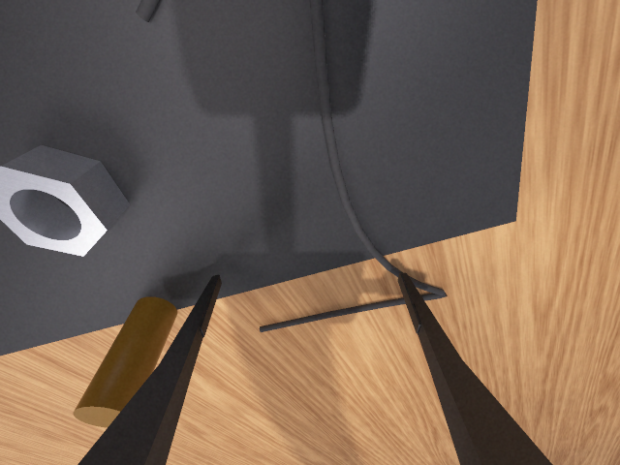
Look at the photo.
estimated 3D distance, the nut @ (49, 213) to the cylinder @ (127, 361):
8.0 cm
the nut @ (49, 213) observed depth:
13.0 cm
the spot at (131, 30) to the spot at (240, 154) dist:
5.2 cm
